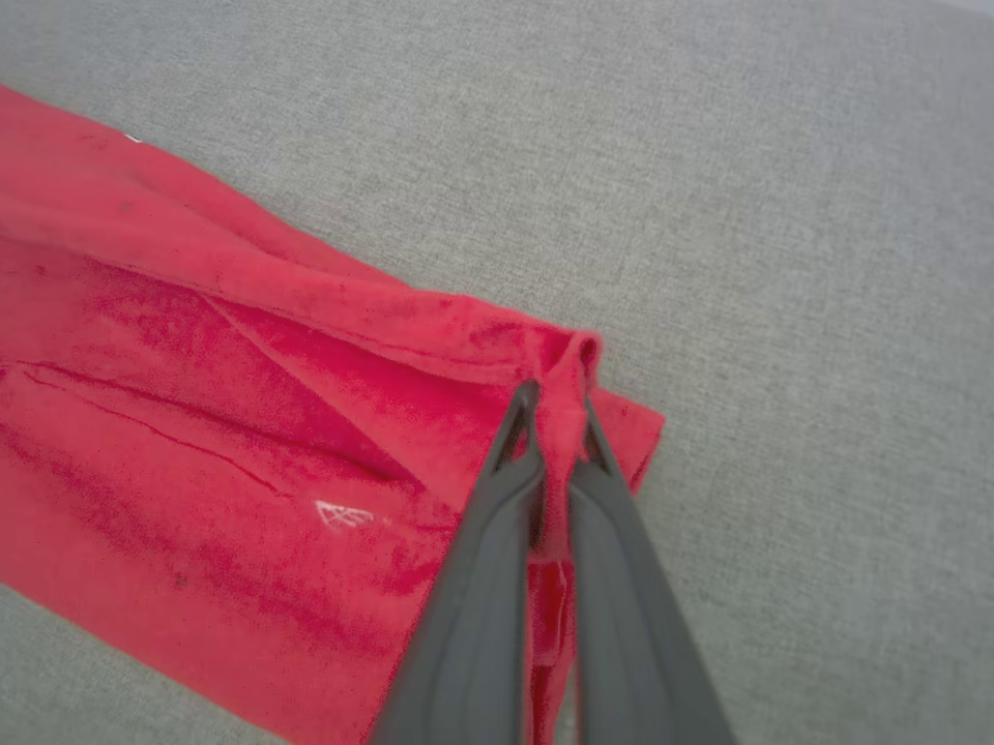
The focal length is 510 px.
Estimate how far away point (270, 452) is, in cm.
16.7
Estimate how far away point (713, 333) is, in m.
0.179
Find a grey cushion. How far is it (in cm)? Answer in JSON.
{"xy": [857, 200], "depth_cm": 20.1}
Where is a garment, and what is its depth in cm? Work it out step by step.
Pixel: (195, 410)
Edge pixels: (105, 639), (285, 226)
Span in pixels = sqrt((285 - 105)**2 + (639 - 226)**2) = 451 px
Actual span ~ 15.2 cm
Distance from the camera = focal length * actual span / span in pixels = 510 * 15.2 / 451 = 17.2 cm
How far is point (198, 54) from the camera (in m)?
0.235
